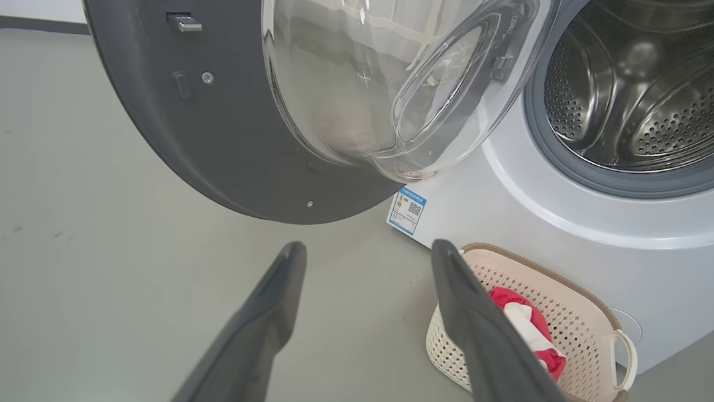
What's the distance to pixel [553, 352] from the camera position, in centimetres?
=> around 47.2 centimetres
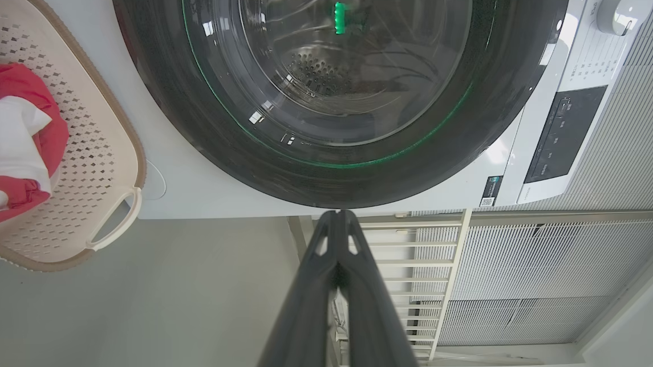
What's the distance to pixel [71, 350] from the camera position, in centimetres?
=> around 46.2 centimetres
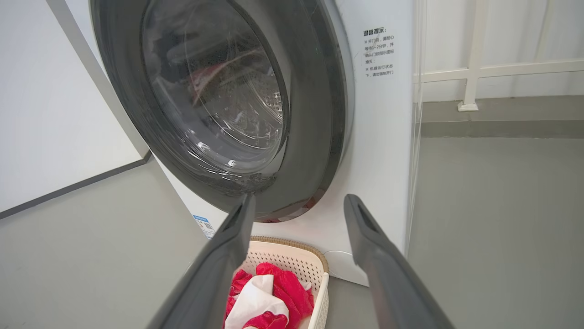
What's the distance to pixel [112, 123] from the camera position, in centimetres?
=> around 158.0 centimetres
